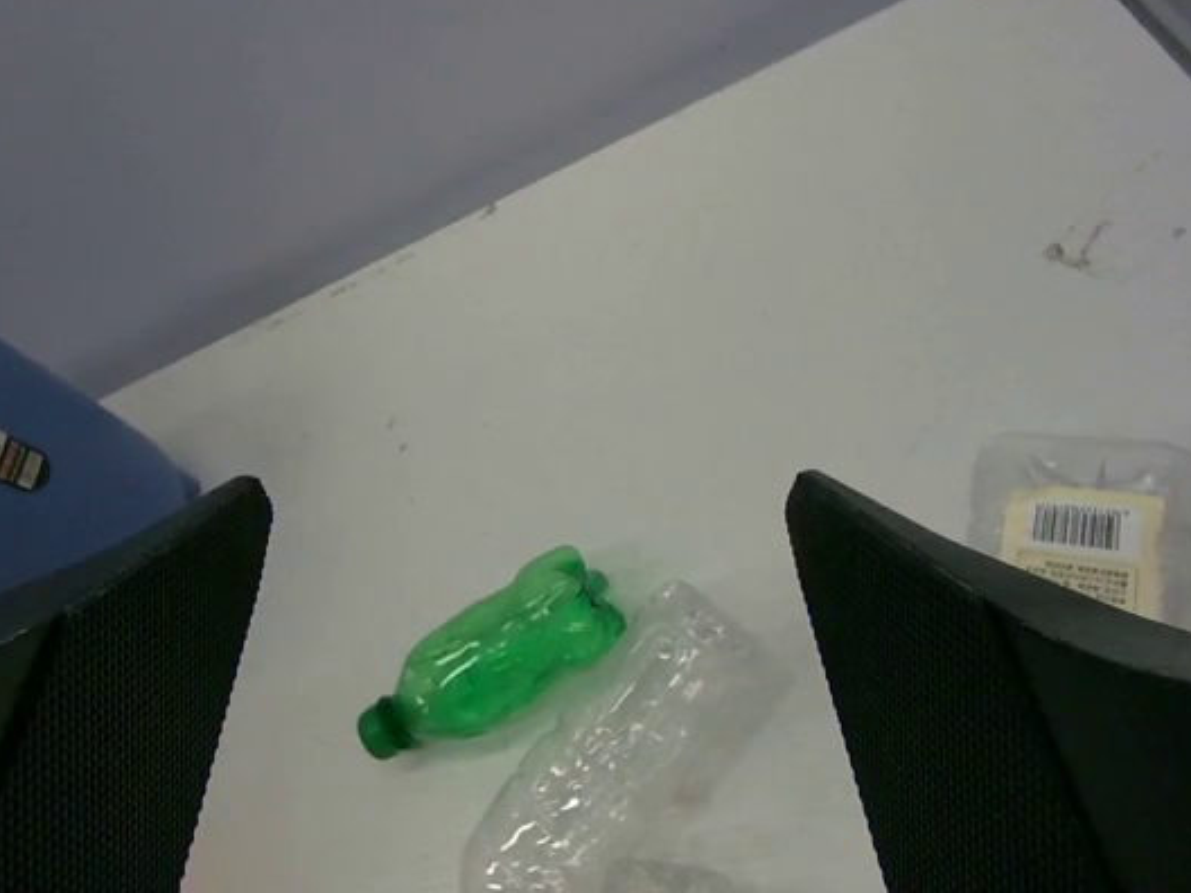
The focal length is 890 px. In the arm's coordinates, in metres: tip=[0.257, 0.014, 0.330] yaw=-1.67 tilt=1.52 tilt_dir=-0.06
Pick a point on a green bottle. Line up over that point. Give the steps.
Green bottle: pixel (492, 652)
Going straight down, the gripper lands at: (919, 793)
Error right in the picture ≈ -0.184 m
Error up in the picture ≈ 0.076 m
Picture right, in the arm's axes = (cos(yaw), sin(yaw)) = (cos(-1.67), sin(-1.67)) = (-0.099, -0.995)
Picture up, in the arm's axes = (-sin(yaw), cos(yaw)) = (0.995, -0.099)
Move = error right × picture right + error up × picture up = -0.184 × (-0.099, -0.995) + 0.076 × (0.995, -0.099) = (0.094, 0.176) m
New position = tip + move = (0.257, 0.014) + (0.094, 0.176) = (0.351, 0.190) m
Length of the move = √(0.094² + 0.176²) = 0.200 m
Lined up to begin with (within 0.02 m)? 0.200 ≥ 0.02, so no
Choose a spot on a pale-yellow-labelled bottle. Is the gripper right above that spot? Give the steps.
Pale-yellow-labelled bottle: pixel (1088, 537)
Going straight down, the gripper lands at: (919, 793)
Error right in the picture ≈ 0.090 m
Error up in the picture ≈ 0.065 m
Picture right, in the arm's axes = (cos(yaw), sin(yaw)) = (cos(-1.67), sin(-1.67)) = (-0.099, -0.995)
Picture up, in the arm's axes = (-sin(yaw), cos(yaw)) = (0.995, -0.099)
Move = error right × picture right + error up × picture up = 0.090 × (-0.099, -0.995) + 0.065 × (0.995, -0.099) = (0.056, -0.096) m
New position = tip + move = (0.257, 0.014) + (0.056, -0.096) = (0.313, -0.082) m
Length of the move = √(0.056² + (-0.096)²) = 0.111 m
Lined up (within 0.02 m)? 0.111 ≥ 0.02, so no
